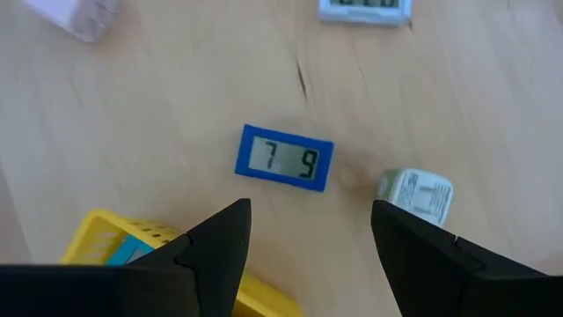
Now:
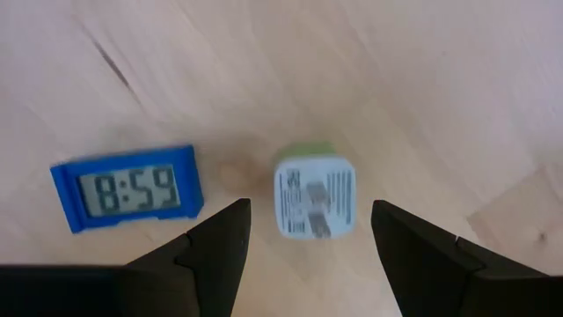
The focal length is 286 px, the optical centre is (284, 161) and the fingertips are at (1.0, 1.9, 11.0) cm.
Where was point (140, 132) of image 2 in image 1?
[300, 126]
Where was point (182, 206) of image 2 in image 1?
[314, 182]
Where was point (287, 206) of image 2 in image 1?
[401, 197]
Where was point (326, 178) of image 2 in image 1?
[434, 186]
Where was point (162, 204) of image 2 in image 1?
[300, 176]
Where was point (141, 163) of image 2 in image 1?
[298, 143]
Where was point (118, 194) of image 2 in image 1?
[274, 158]
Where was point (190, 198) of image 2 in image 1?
[320, 178]
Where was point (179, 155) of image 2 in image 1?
[324, 146]
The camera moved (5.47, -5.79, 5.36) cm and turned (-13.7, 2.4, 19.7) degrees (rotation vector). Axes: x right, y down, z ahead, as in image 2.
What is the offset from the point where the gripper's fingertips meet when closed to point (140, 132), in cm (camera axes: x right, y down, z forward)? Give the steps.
Match in image 1: (300, 126)
Lens distortion: small
With the camera's turn undone = (300, 126) rotated by (13.7, -2.4, -19.7) degrees = (263, 53)
Disparity in x = 263 − 140 = 123 px
Pixels from centre = 263 − 284 = -21 px
Depth = (focal length × move right − pixels from centre × move ahead) ÷ disparity = (286 × 5.47 − (-21) × 5.36) ÷ 123 = (1564.42 − (-112.56)) ÷ 123 = 1676.98 ÷ 123 = 13.6 cm
Right of the camera = (x − centre x) × depth ÷ focal length = (140 − 284) × 13.6 ÷ 286 = -6.8 cm
Down from the camera = (y − centre y) × depth ÷ focal length = (132 − 161) × 13.6 ÷ 286 = -1.4 cm
Offset = (right, down, depth) − fingertips = (-6.8, -1.4, 13.6) − (1.0, 1.9, 11.0) = (-7.8, -3.3, 2.6) cm
Between the fingers? no
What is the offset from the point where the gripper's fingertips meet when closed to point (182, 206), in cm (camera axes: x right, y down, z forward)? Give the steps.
Match in image 1: (314, 182)
Lens distortion: small
With the camera's turn undone = (314, 182) rotated by (13.7, -2.4, -19.7) degrees = (296, 105)
Disparity in x = 296 − 182 = 114 px
Pixels from centre = 296 − 284 = 12 px
Depth = (focal length × move right − pixels from centre × move ahead) ÷ disparity = (286 × 5.47 − 12 × 5.36) ÷ 114 = (1564.42 − 64.32) ÷ 114 = 1500.1 ÷ 114 = 13.2 cm
Right of the camera = (x − centre x) × depth ÷ focal length = (182 − 284) × 13.2 ÷ 286 = -4.7 cm
Down from the camera = (y − centre y) × depth ÷ focal length = (206 − 161) × 13.2 ÷ 286 = 2.1 cm
Offset = (right, down, depth) − fingertips = (-4.7, 2.1, 13.2) − (1.0, 1.9, 11.0) = (-5.7, 0.2, 2.2) cm
Between the fingers? no
